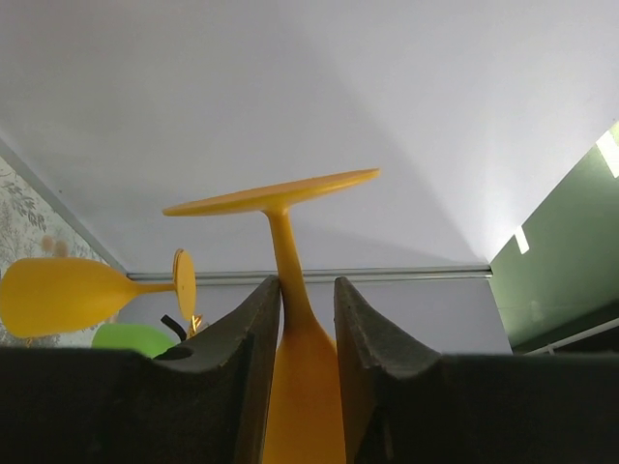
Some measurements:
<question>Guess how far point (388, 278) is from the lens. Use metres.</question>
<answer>Roughly 0.996m.</answer>
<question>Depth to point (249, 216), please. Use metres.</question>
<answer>Roughly 0.750m.</answer>
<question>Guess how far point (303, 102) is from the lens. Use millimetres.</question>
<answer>Roughly 507mm.</answer>
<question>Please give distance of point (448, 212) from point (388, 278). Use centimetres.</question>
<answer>Roughly 28.7cm.</answer>
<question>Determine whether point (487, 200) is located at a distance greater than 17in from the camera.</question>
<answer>Yep.</answer>
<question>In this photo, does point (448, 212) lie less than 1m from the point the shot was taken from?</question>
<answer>Yep.</answer>
